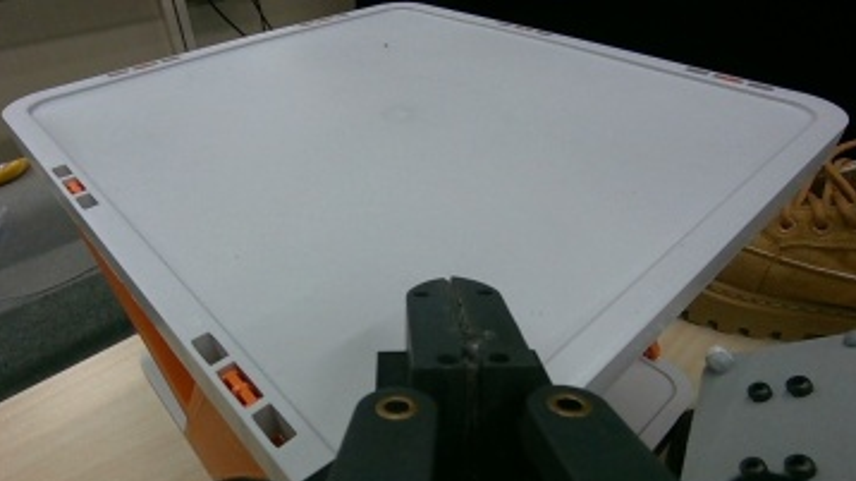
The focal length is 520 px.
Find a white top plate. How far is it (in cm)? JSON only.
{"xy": [405, 168], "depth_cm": 17.6}
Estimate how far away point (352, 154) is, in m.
0.185
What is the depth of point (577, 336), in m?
0.104
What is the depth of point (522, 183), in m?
0.167
